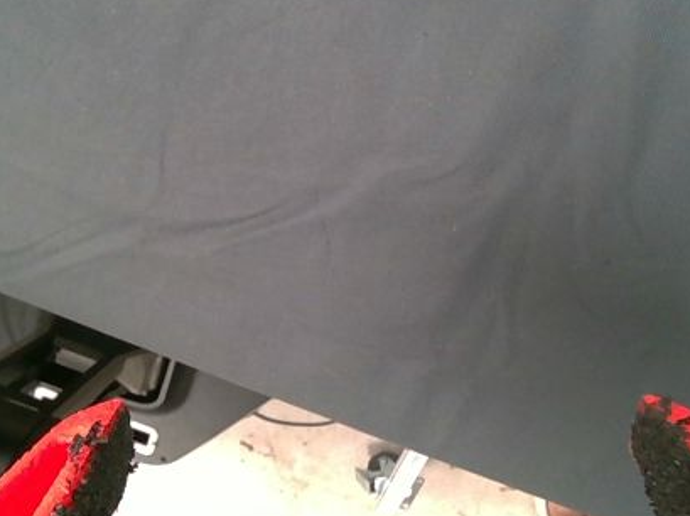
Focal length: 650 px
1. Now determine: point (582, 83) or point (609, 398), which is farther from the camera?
point (609, 398)
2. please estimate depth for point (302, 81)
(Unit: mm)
261
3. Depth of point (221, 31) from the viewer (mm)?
255
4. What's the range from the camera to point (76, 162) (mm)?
279
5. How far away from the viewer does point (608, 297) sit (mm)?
289
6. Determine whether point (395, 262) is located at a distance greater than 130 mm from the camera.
yes
